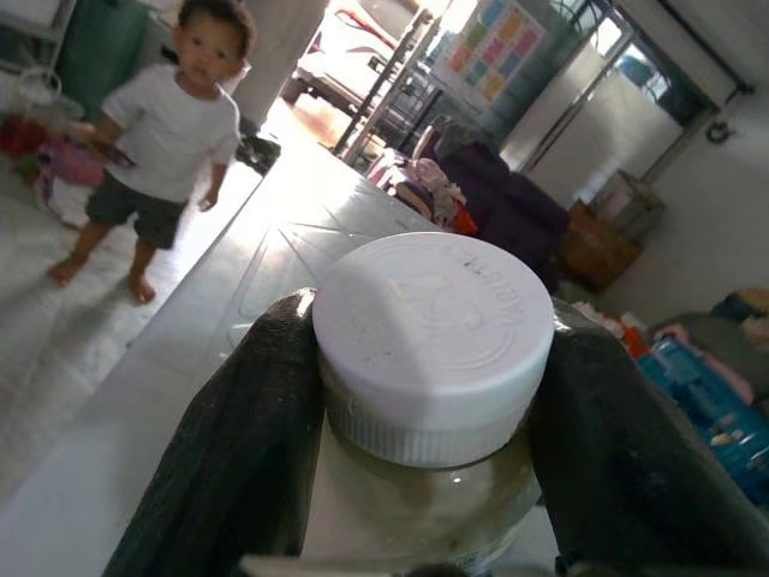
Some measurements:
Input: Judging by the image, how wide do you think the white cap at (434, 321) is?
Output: roughly 3.1 centimetres
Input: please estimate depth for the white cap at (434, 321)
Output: roughly 7.0 centimetres
